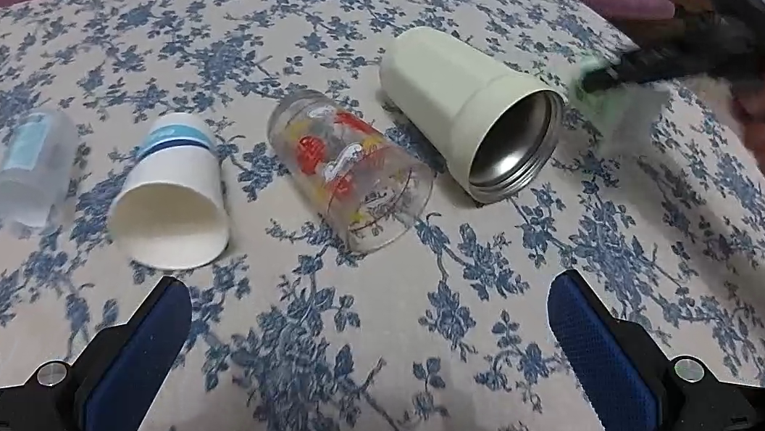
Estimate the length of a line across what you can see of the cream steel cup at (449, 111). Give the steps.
True size ≈ 14.7 cm
Endpoints: (379, 75), (546, 161)
Size in the image = √((546 − 379)² + (161 − 75)²) = 188 px
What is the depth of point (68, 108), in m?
0.347
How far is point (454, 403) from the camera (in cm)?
20.6
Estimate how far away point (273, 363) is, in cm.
21.5
